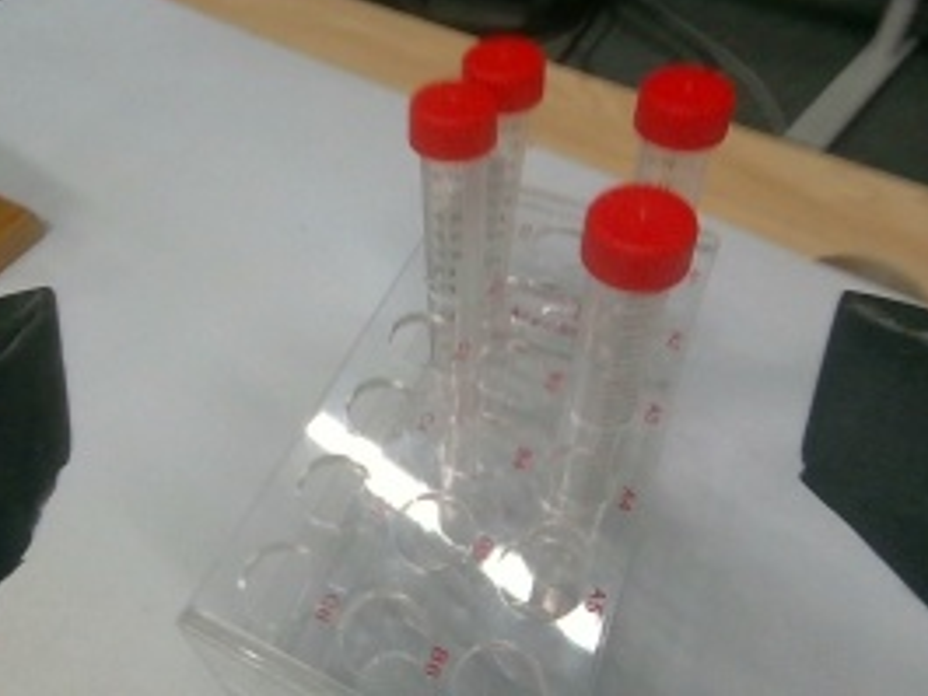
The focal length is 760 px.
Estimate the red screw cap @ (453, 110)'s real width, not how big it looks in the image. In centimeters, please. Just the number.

1.9

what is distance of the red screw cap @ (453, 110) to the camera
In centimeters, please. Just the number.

17.4

